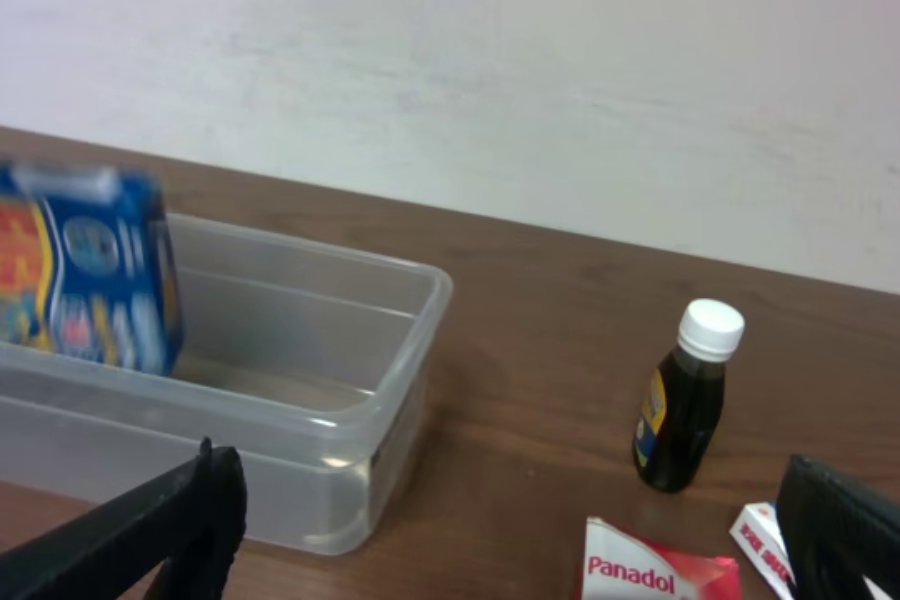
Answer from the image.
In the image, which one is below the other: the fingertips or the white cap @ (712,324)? the fingertips
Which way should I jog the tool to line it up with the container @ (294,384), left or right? left
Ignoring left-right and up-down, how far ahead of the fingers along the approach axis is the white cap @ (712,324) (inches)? around 6.7 inches
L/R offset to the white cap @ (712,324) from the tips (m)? right by 0.100 meters
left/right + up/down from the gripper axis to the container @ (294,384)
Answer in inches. left by 5.6 inches and down by 5.0 inches
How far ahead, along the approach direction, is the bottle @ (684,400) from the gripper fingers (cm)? around 16.8 centimeters
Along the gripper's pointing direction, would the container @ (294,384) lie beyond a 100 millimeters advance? yes
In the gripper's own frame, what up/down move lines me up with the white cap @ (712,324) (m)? down by 0.053 meters
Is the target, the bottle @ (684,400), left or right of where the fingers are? right
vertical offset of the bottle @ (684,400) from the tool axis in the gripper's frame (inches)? down by 3.9 inches
